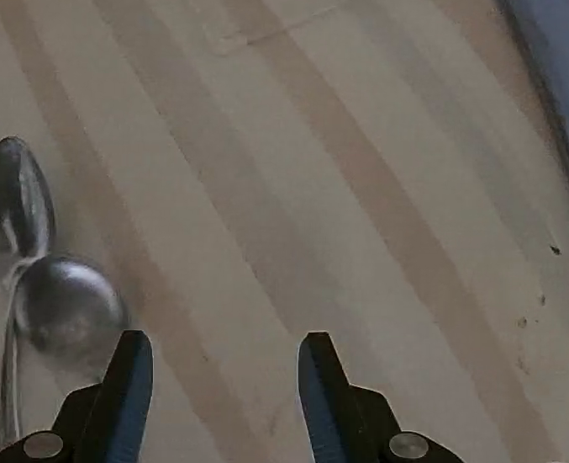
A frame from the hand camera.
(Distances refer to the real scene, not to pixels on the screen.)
How much is the distance from the point at (178,34) to the point at (372,160)? Write numbers in words.
eight centimetres
distance camera the point at (165,330)
Write numbers in words.
sixteen centimetres
Estimate how far from the lens the point at (426,17) is. Write numbers in words.
sixteen centimetres
Find the distance between the point at (178,34) and the camera. Write numbers in words.
seventeen centimetres
Distance, the point at (426,17) to the point at (90,322)? Write numbers in words.
fifteen centimetres
Distance of the point at (455,157) from the lens? Write numbers in words.
fifteen centimetres
